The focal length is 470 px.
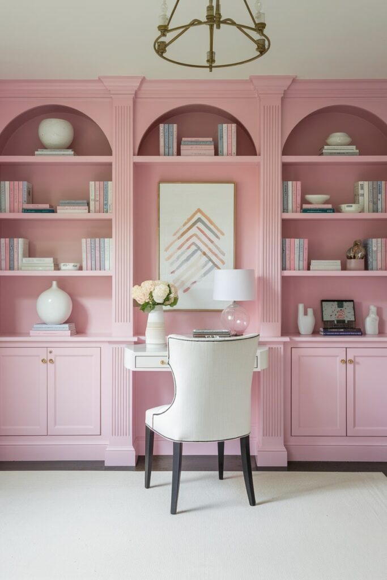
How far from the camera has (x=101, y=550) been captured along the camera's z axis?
2314 mm

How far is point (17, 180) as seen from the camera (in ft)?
12.4

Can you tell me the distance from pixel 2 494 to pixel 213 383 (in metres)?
1.54

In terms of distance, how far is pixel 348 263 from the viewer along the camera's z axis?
12.0 feet

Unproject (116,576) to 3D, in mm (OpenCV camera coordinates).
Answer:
(-346, 1288, 2113)

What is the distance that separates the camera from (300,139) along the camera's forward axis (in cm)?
383

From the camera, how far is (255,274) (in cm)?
370

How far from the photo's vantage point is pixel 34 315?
3822mm

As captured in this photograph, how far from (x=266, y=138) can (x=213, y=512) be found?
2.58m

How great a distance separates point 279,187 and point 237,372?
1561mm

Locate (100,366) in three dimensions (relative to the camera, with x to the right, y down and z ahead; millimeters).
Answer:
(-701, 576, 3531)

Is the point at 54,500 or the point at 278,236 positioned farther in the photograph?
the point at 278,236

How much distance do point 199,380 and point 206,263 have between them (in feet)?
4.35

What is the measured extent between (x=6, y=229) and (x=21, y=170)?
494mm

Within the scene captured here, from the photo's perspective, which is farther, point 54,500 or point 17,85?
point 17,85

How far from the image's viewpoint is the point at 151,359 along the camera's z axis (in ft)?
10.3

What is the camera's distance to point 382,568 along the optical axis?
217 centimetres

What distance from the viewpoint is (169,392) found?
374cm

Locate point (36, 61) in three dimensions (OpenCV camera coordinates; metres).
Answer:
(-1.07, -1.55, 3.20)

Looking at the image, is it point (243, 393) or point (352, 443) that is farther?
point (352, 443)

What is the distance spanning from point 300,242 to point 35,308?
217cm
